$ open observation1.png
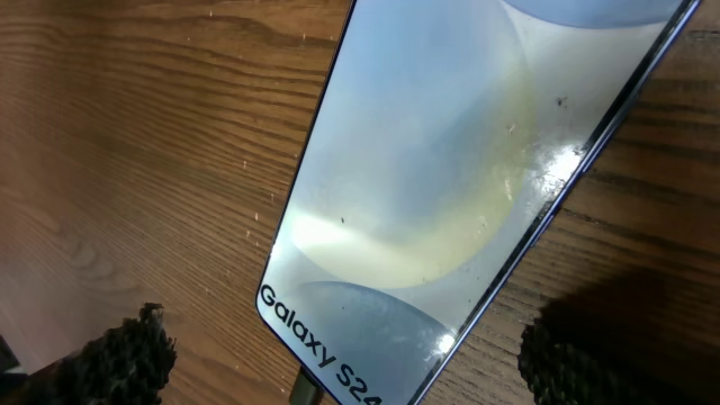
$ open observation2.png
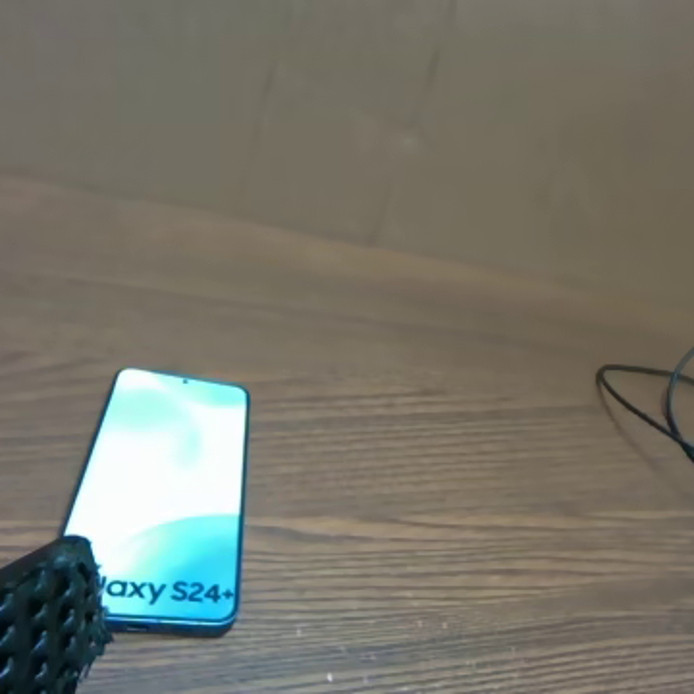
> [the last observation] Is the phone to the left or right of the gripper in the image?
Left.
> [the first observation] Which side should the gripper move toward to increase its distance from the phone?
Left.
